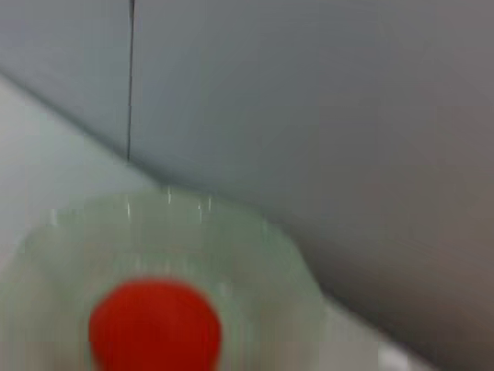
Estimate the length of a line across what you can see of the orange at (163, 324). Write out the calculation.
Actual size: about 8.6 cm
Edge pixels: (88, 324), (221, 324)
Apparent size = 221 - 88 = 133 px
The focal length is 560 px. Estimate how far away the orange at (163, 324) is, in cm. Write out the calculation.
Depth = focal length * actual size / apparent size = 560 * 8.6 / 133 = 36.2 cm
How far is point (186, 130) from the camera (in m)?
0.539
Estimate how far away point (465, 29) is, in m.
0.341
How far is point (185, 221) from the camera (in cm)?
46.7
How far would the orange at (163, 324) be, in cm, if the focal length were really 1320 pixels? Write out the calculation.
Depth = focal length * actual size / apparent size = 1320 * 8.6 / 133 = 85.4 cm
